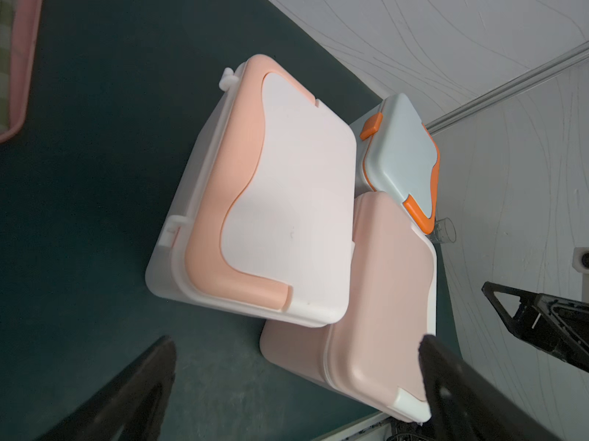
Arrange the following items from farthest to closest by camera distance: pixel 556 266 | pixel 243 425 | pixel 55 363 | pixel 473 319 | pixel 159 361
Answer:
pixel 473 319 > pixel 556 266 > pixel 243 425 > pixel 55 363 > pixel 159 361

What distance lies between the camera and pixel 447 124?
0.833 m

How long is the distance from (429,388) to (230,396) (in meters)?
0.265

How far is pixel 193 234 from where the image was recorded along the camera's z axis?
0.510 ft

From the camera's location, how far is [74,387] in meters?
0.210

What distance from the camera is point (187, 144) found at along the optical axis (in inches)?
12.38

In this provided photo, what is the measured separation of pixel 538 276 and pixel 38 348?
2.978 feet

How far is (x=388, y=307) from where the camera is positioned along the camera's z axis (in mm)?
255

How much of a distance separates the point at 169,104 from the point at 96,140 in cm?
9.4

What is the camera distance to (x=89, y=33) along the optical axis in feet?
0.884

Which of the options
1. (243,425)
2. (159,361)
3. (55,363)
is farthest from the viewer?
(243,425)

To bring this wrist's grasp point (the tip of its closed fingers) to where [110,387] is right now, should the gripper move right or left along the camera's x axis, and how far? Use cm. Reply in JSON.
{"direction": "left", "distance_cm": 5.3}

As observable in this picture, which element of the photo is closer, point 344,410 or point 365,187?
point 365,187

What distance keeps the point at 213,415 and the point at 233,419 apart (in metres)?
0.026

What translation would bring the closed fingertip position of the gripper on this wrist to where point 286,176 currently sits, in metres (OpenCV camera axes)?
(-0.007, -0.083, 0.112)

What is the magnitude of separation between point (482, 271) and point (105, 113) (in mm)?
888

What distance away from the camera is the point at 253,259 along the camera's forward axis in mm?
173

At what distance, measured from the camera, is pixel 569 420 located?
0.537 meters

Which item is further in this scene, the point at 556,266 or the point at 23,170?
the point at 556,266

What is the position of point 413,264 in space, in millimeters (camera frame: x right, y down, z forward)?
(147, 50, 305)

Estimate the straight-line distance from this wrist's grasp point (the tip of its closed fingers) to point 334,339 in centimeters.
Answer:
14.4

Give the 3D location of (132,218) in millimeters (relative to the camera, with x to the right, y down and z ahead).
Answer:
(-170, -3, 261)

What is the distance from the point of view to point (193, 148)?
0.304 metres

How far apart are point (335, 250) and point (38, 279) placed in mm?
254

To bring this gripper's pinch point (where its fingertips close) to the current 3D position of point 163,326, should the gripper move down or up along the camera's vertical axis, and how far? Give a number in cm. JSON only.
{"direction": "down", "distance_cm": 5.4}

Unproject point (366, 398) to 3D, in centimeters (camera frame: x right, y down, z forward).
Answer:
(6.5, 15.1, 22.6)

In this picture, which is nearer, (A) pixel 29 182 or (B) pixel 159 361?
(B) pixel 159 361
